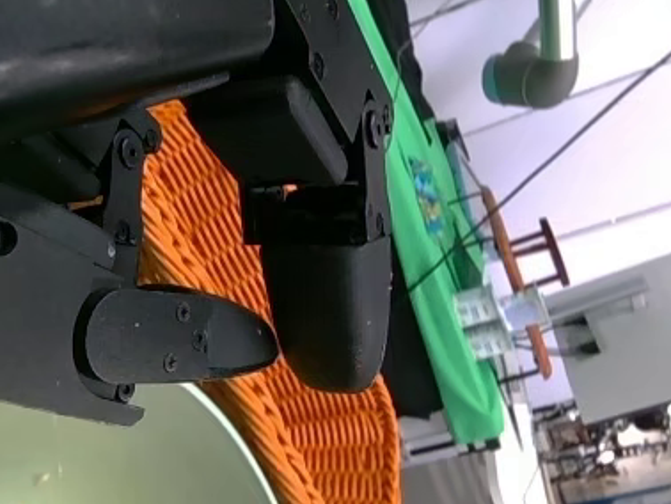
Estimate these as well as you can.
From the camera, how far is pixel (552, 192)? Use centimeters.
Approx. 205.4 cm.
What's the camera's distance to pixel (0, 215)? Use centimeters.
Approx. 9.6 cm.
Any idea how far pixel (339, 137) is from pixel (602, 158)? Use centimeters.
Approx. 201.0 cm.
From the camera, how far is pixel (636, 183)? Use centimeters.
Approx. 200.8 cm.
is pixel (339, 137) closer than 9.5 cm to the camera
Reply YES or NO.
NO.
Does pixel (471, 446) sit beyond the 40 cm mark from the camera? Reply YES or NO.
YES.
